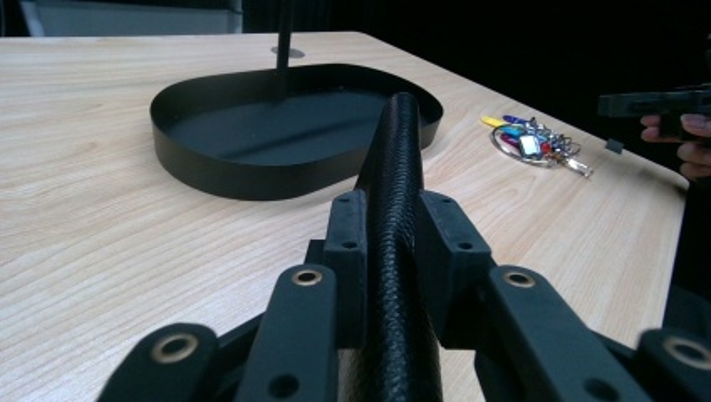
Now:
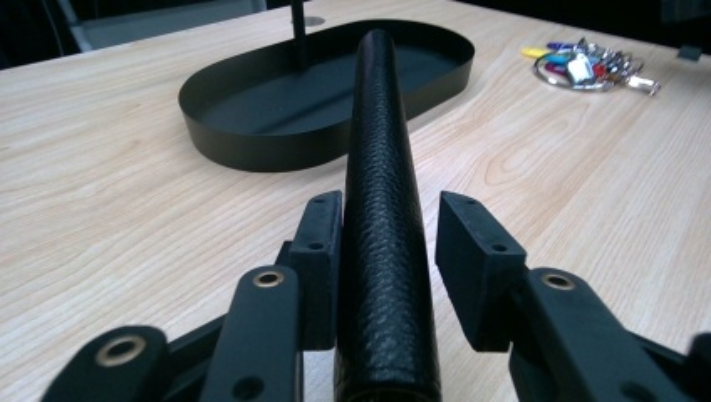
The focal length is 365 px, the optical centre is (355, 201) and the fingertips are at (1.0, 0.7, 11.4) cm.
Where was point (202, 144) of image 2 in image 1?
[166, 159]
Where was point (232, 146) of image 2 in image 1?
[199, 166]
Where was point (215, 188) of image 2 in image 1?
[176, 207]
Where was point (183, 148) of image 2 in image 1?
[145, 159]
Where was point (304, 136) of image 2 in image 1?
[276, 169]
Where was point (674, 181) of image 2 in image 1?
[601, 258]
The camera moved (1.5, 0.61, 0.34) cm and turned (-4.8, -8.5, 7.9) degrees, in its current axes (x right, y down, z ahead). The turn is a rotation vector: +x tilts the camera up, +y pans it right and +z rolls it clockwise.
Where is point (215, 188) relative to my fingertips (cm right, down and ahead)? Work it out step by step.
Match in image 1: (176, 207)
Lens distortion: small
Without the rotation = (176, 207) rotated by (4.8, 8.5, -7.9) degrees = (239, 197)
Parallax in x = 239 - 215 = 24 px
Pixels from centre = 239 - 355 = -116 px
Depth = (focal length * move right - pixels from centre * move ahead) / parallax = (365 * 1.5 - (-116) * 0.34) / 24 = (547.5 - (-39.44)) / 24 = 586.94 / 24 = 24.5 cm
Right of the camera = (x - centre x) * depth / focal length = (215 - 355) * 24.5 / 365 = -9.4 cm
Down from the camera = (y - centre y) * depth / focal length = (188 - 201) * 24.5 / 365 = -0.9 cm
From the fingertips = (right, down, depth) - fingertips = (-9.4, -0.9, 24.5) - (1.0, 0.7, 11.4) = (-10.4, -1.6, 13.1) cm
If I closed now, would that point be between the fingertips? no
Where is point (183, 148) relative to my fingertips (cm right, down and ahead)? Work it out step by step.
Match in image 1: (145, 159)
Lens distortion: small
Without the rotation = (145, 159) rotated by (4.8, 8.5, -7.9) degrees = (205, 156)
Parallax in x = 205 - 183 = 22 px
Pixels from centre = 205 - 355 = -150 px
Depth = (focal length * move right - pixels from centre * move ahead) / parallax = (365 * 1.5 - (-150) * 0.34) / 22 = (547.5 - (-51)) / 22 = 598.5 / 22 = 27.2 cm
Right of the camera = (x - centre x) * depth / focal length = (183 - 355) * 27.2 / 365 = -12.8 cm
Down from the camera = (y - centre y) * depth / focal length = (148 - 201) * 27.2 / 365 = -3.9 cm
From the fingertips = (right, down, depth) - fingertips = (-12.8, -3.9, 27.2) - (1.0, 0.7, 11.4) = (-13.8, -4.6, 15.8) cm
If I closed now, would that point be between the fingertips? no
